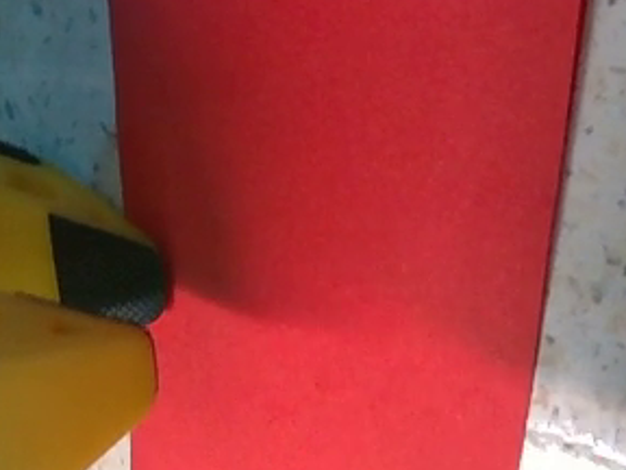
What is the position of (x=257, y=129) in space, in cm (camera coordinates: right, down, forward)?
(-0.9, -1.7, 14.6)

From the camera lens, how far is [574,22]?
0.335 ft

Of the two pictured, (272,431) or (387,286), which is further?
(272,431)

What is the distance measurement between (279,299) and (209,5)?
51mm

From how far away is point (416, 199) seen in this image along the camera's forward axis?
0.405ft

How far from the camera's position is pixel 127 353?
13.6cm

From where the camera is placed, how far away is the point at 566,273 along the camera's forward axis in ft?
0.351

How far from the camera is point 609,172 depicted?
101 mm

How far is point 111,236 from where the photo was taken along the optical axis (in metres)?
0.165

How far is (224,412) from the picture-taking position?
16.4 centimetres

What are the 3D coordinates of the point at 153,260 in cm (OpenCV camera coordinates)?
(-3.0, 0.5, 16.8)

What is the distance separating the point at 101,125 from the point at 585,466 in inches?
4.64

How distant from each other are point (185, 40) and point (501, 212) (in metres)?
0.070

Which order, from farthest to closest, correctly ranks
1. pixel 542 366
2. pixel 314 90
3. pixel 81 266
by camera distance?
pixel 81 266 → pixel 314 90 → pixel 542 366

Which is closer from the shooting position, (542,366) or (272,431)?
(542,366)

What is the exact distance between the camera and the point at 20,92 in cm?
20.1

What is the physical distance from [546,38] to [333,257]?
4.9 centimetres

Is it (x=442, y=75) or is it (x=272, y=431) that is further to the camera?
(x=272, y=431)

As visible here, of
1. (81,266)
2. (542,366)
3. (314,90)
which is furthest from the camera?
(81,266)

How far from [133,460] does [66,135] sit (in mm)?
72

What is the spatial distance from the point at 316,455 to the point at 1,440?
5.2cm

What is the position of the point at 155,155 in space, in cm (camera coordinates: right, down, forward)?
(-2.9, -1.4, 16.7)

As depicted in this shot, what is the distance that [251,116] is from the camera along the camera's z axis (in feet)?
0.480
